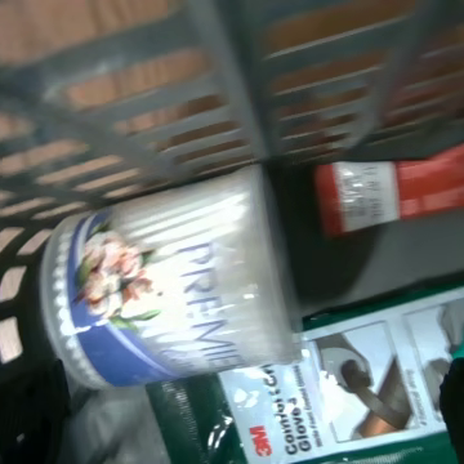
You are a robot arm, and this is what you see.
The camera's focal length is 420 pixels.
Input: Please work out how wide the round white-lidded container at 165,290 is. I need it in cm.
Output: Maybe 8.5 centimeters.
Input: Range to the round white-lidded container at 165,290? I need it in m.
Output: I'd estimate 0.138 meters.
